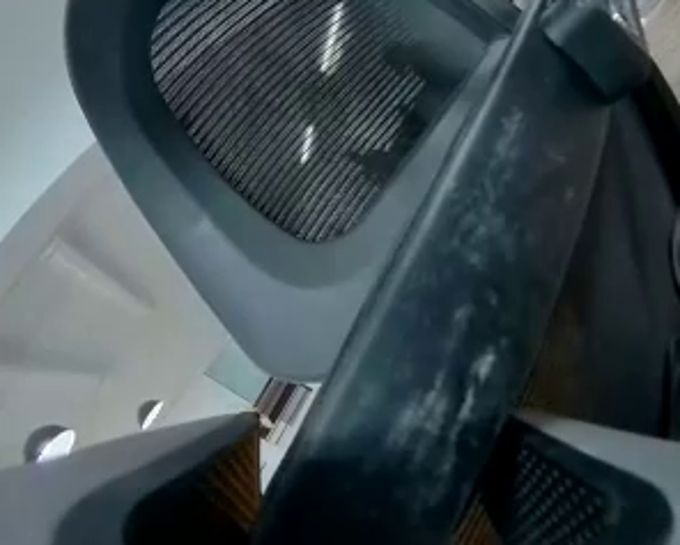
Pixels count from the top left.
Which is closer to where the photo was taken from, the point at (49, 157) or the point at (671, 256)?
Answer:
point at (671, 256)
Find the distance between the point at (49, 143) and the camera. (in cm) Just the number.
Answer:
117.6
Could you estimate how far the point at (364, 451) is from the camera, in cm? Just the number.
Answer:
9.2
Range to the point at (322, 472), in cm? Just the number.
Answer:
9.2
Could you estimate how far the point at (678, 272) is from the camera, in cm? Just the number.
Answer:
22.7
